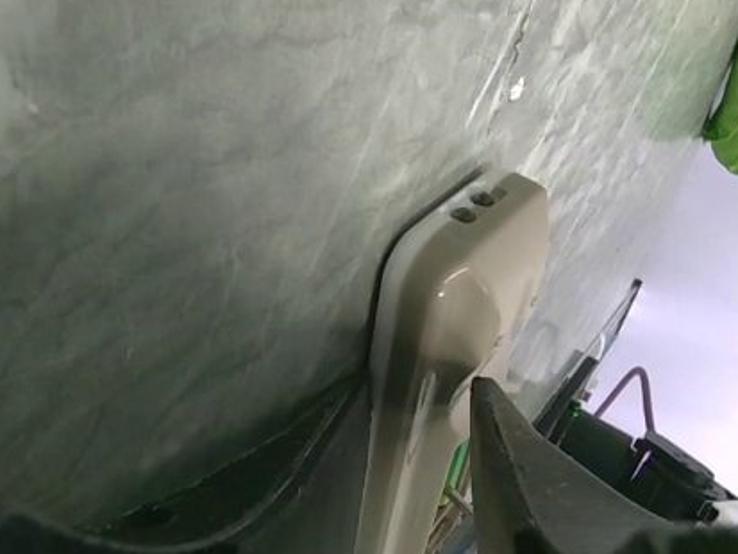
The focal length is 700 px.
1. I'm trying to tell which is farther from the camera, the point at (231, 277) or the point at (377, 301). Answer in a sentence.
The point at (377, 301) is the more distant one.
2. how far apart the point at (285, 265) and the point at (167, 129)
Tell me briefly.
3.5 centimetres
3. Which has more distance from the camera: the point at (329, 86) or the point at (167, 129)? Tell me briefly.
The point at (329, 86), I'd say.
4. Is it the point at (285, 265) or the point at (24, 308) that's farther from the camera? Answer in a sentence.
I'd go with the point at (285, 265).
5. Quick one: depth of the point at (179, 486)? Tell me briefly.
10.8 centimetres.
